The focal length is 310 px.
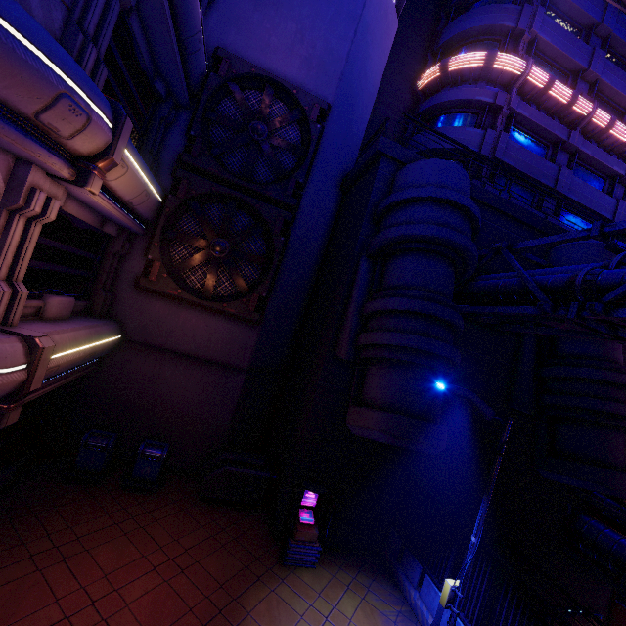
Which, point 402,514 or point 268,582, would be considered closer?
point 268,582

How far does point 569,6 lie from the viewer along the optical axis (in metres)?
18.5

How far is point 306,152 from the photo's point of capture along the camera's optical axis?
1139 centimetres

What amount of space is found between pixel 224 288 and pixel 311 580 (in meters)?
8.96

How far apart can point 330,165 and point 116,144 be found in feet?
29.5

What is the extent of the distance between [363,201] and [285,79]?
5.54 metres

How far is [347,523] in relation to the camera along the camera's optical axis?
10.0 m

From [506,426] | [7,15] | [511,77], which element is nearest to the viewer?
[7,15]

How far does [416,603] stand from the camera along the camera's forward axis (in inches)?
327

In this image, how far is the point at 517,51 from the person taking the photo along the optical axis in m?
17.8

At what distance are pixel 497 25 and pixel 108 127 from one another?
75.1 feet

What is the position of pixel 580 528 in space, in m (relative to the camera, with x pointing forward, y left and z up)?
(12.08, -10.32, -8.32)

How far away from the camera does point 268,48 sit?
11555 mm

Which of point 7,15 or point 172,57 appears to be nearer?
point 7,15

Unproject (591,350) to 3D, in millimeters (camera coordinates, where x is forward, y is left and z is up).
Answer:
(10641, -9460, -1280)

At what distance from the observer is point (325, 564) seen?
29.6ft

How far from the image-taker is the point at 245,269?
1114cm

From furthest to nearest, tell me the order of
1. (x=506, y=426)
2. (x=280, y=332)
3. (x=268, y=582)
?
(x=280, y=332) → (x=268, y=582) → (x=506, y=426)

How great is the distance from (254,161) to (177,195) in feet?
9.50

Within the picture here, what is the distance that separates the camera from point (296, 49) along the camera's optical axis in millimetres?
11812

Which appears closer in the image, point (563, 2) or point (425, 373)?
point (425, 373)

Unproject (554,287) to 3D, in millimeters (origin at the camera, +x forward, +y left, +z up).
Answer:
(7559, -5822, 626)

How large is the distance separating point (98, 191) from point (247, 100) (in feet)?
23.6
